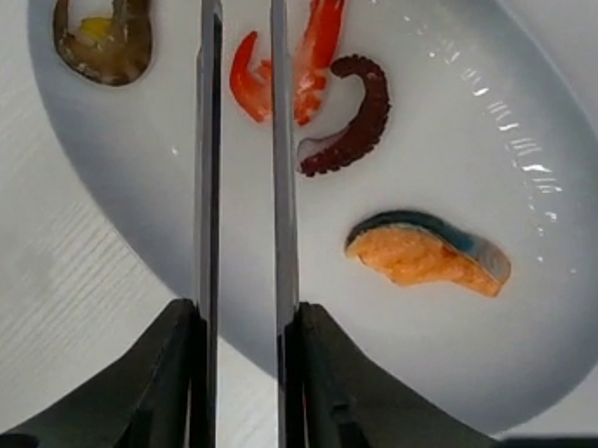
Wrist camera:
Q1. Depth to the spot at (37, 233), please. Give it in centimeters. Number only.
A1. 34.6

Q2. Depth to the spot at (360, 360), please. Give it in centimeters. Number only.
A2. 11.0

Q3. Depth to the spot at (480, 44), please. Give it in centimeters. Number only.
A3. 31.5

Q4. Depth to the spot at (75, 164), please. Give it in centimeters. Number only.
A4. 30.8

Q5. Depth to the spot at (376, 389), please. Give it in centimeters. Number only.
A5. 9.7

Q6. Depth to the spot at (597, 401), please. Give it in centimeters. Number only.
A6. 34.8

